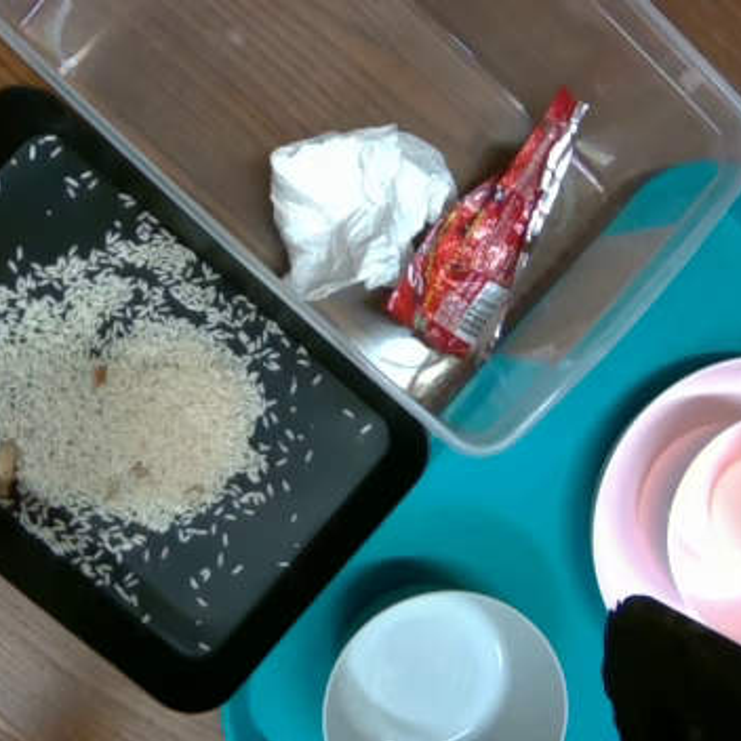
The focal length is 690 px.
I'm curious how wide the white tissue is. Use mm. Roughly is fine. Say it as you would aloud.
eighty-six millimetres
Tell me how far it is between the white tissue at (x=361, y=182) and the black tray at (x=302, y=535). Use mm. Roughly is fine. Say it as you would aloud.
one hundred eighty-four millimetres
